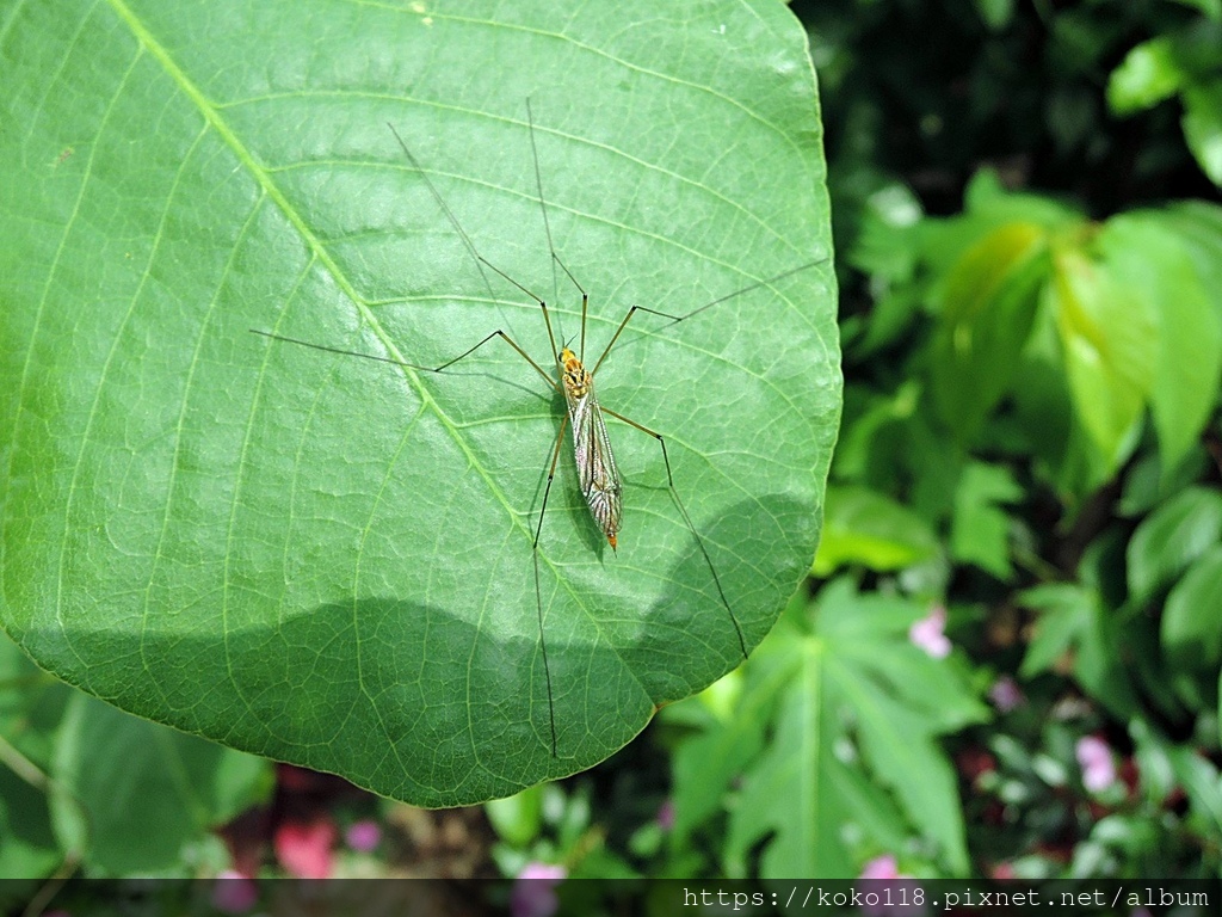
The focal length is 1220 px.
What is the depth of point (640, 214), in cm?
9.6
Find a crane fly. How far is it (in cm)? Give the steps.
Position in the image: (578, 407)
Opposite edges: (388, 123), (745, 657)
Size in pixels = sqrt((745 - 388)**2 + (657 - 123)**2) = 642 px
True size ~ 5.2 cm
Depth = focal length * true size / size in pixels = 1220 * 5.2 / 642 = 9.9 cm
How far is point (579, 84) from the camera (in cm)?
9.6
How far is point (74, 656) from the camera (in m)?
0.088
